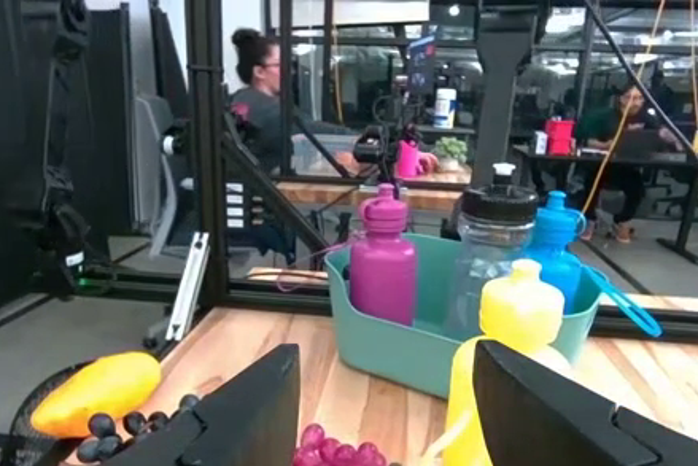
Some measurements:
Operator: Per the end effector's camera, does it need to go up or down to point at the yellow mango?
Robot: down
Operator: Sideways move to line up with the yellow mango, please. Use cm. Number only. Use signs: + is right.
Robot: -22.1
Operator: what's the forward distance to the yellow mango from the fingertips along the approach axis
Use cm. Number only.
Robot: 29.3
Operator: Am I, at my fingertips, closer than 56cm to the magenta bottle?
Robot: yes
